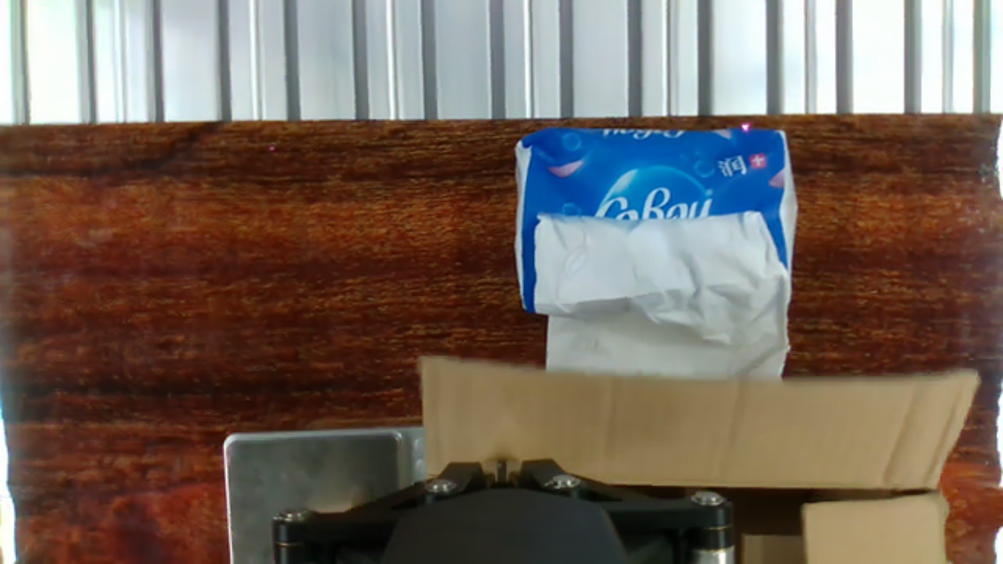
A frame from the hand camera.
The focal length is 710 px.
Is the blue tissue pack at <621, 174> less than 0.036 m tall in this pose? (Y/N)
N
